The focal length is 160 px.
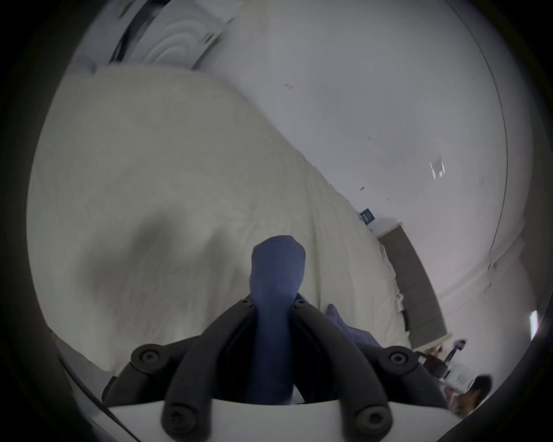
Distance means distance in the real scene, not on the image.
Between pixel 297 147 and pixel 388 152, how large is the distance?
0.74 metres

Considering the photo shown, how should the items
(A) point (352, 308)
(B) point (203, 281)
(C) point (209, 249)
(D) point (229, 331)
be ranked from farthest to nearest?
(A) point (352, 308) → (C) point (209, 249) → (B) point (203, 281) → (D) point (229, 331)

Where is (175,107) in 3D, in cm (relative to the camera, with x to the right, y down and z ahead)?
(-28.3, -31.7, 32.4)

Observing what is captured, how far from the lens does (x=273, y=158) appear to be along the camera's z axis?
605 millimetres

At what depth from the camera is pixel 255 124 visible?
0.70m

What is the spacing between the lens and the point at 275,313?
8.5 cm

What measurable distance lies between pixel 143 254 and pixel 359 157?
1.35 metres

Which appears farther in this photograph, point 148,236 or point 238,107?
point 238,107

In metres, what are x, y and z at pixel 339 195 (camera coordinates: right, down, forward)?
(0.494, -0.207, 1.217)

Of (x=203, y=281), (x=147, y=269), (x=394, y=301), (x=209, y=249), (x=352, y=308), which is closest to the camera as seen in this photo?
(x=147, y=269)

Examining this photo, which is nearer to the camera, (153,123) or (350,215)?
(153,123)

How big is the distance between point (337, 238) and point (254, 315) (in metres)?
0.61

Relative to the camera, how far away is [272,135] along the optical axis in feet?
2.65

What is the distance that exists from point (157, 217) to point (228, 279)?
139mm

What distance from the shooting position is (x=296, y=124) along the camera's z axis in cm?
100.3

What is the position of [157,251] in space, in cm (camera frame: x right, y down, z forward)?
(-15.4, 4.0, 17.4)

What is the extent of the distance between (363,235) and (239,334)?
1.14 metres

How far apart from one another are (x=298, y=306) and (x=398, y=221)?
72.71 inches

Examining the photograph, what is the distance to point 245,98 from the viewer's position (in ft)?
2.95

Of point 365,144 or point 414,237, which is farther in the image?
point 414,237

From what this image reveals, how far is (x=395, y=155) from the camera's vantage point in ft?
3.37

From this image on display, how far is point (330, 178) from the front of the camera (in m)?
1.24

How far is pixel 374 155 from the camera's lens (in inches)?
42.00
